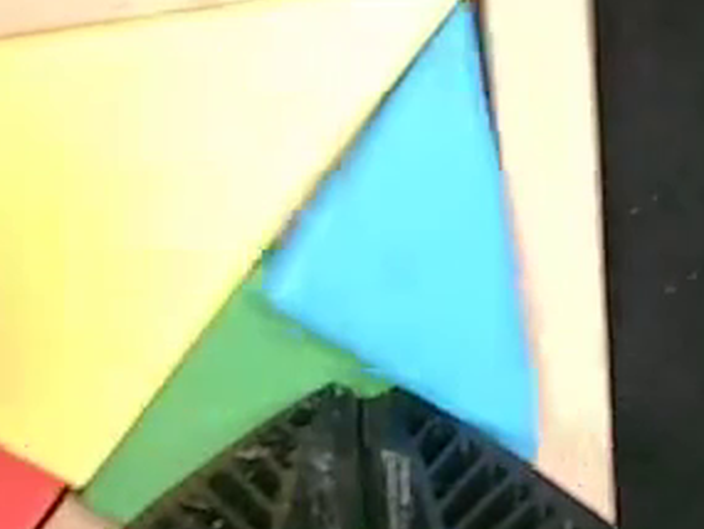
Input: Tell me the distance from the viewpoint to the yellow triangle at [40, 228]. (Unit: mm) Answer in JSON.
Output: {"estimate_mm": 117}
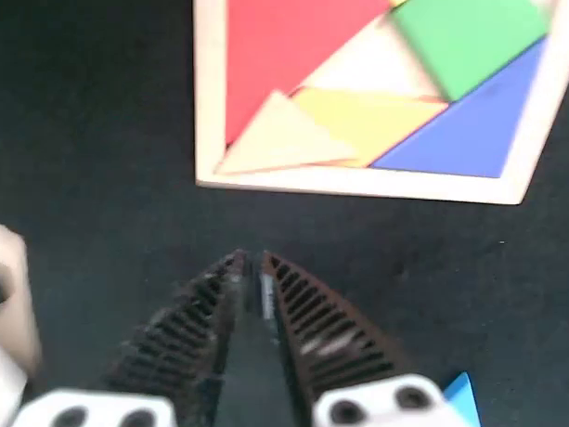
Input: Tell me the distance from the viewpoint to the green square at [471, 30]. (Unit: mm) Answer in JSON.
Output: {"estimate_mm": 135}
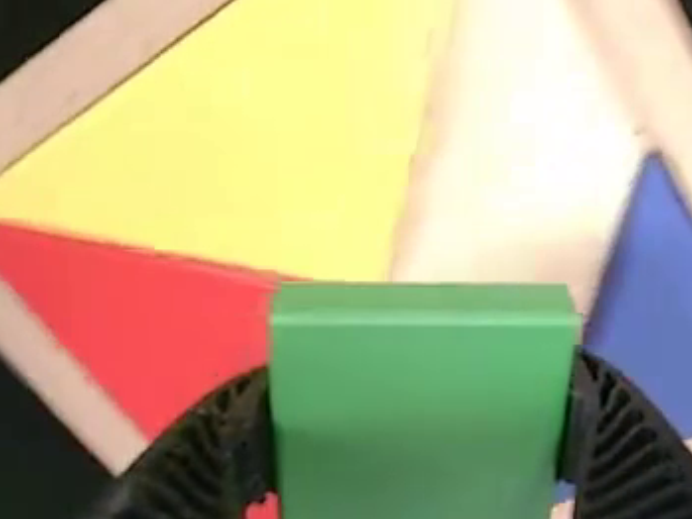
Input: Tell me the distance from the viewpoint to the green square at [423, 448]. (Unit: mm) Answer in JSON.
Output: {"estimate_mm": 121}
